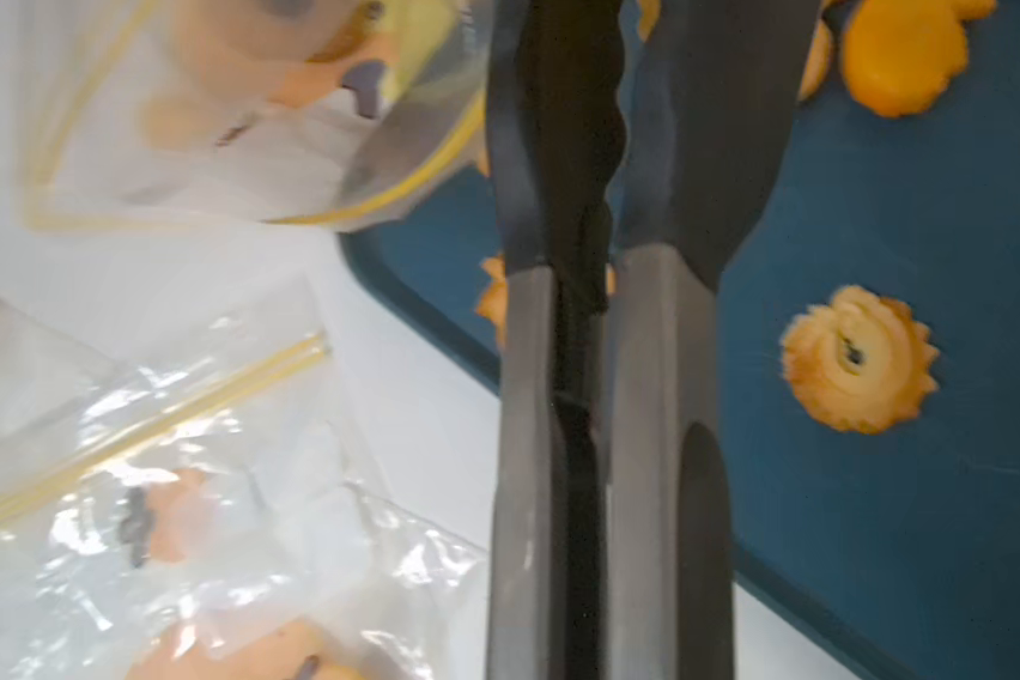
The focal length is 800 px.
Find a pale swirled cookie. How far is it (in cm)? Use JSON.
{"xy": [855, 346], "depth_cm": 23.7}
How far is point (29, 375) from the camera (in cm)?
27.8
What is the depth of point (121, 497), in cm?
26.1
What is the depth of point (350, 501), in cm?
25.1
